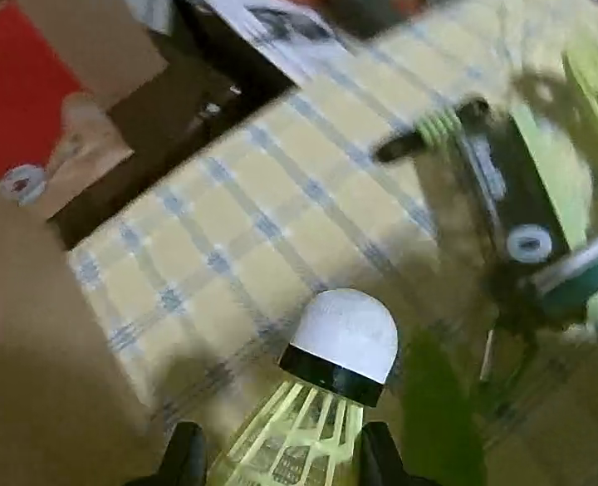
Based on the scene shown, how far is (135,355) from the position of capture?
234 millimetres

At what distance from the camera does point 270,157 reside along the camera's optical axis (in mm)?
271

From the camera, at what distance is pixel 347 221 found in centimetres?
24.3

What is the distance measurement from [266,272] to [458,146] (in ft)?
0.351

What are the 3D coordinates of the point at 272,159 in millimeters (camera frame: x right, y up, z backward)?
(-14, 45, -270)

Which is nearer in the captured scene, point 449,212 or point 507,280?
point 507,280

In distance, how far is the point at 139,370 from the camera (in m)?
0.230

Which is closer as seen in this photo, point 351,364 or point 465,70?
point 351,364

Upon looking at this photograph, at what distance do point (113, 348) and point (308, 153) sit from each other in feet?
0.463

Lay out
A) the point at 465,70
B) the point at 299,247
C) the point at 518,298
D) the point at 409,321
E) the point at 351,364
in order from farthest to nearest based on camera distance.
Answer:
the point at 465,70 → the point at 299,247 → the point at 409,321 → the point at 518,298 → the point at 351,364

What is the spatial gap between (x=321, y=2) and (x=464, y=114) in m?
0.416

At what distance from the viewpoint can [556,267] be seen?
17.5cm

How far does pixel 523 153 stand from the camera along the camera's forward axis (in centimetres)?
21.4

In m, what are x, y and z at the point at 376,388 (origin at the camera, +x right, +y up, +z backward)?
(0.018, -0.033, -0.114)

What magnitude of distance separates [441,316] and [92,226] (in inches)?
16.68

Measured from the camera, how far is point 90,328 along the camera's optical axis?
0.225 m

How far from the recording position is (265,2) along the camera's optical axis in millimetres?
576

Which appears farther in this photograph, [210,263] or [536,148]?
[210,263]

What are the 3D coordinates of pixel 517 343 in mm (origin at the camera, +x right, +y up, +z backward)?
(93, -40, -198)

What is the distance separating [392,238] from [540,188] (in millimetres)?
72

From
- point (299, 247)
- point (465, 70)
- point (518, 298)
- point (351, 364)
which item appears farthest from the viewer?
point (465, 70)

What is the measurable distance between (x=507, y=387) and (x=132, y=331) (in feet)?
0.579

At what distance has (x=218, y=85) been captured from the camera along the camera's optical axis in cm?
56.9
